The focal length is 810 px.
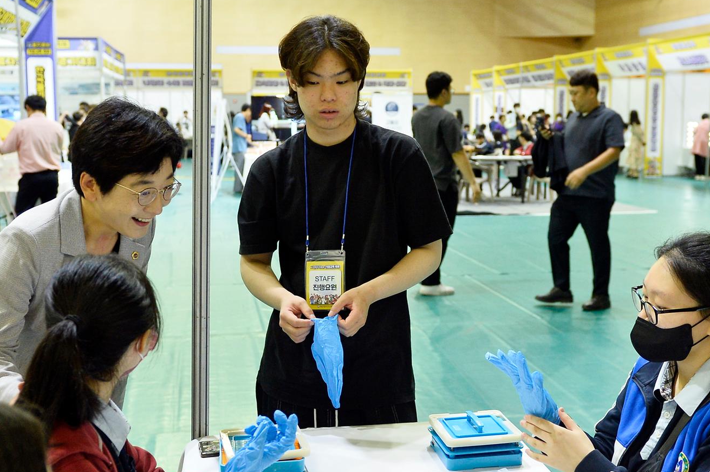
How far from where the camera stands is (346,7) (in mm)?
23756

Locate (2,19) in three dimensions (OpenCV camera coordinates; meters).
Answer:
(-3.55, -2.18, 8.40)

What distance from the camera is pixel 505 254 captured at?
7.64 meters

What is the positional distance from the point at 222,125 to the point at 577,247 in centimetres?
643

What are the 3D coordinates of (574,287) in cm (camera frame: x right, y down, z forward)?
(168, 40, 611)

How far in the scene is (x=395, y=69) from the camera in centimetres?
2413

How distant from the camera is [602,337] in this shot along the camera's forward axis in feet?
15.5

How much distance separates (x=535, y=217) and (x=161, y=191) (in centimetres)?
905

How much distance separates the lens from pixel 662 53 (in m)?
14.9

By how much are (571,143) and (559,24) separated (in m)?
21.3

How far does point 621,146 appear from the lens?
5112mm

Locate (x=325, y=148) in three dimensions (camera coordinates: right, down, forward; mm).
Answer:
(-66, -200, 1854)

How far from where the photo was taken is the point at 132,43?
915 inches

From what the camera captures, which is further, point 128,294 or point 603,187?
point 603,187

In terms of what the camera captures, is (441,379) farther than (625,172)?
No

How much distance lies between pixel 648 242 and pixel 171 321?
5.01 meters

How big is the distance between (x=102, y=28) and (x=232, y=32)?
3547 millimetres

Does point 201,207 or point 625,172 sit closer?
point 201,207

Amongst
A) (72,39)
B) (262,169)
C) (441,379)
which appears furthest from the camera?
(72,39)

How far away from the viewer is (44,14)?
1119 centimetres

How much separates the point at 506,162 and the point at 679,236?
10285mm

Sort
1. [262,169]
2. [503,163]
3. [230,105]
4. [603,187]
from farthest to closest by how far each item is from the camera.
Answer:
[230,105]
[503,163]
[603,187]
[262,169]

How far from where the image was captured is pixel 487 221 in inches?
390
